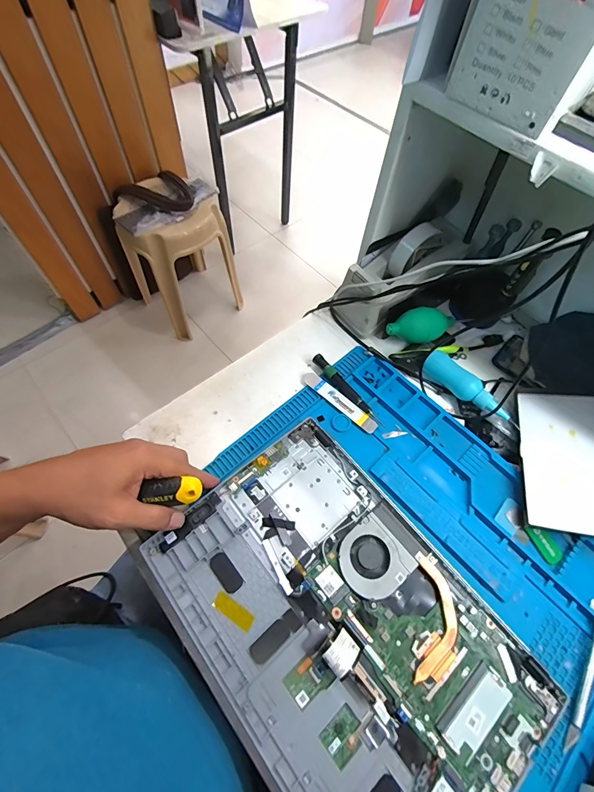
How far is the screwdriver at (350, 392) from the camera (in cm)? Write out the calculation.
Edges: (313, 357), (378, 422)
True span across the line of sight ≈ 12.3 cm
Span in the image = sqrt((378 - 313)^2 + (422 - 357)^2) = 92 px
Focal length ≈ 350 px
Depth = focal length * true span / span in the image = 350 * 12.3 / 92 = 46.8 cm
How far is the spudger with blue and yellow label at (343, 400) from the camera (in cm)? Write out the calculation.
Edges: (305, 374), (375, 430)
True span across the line of sight ≈ 11.9 cm
Span in the image = sqrt((375 - 305)^2 + (430 - 374)^2) = 90 px
Depth = focal length * true span / span in the image = 350 * 11.9 / 90 = 46.3 cm
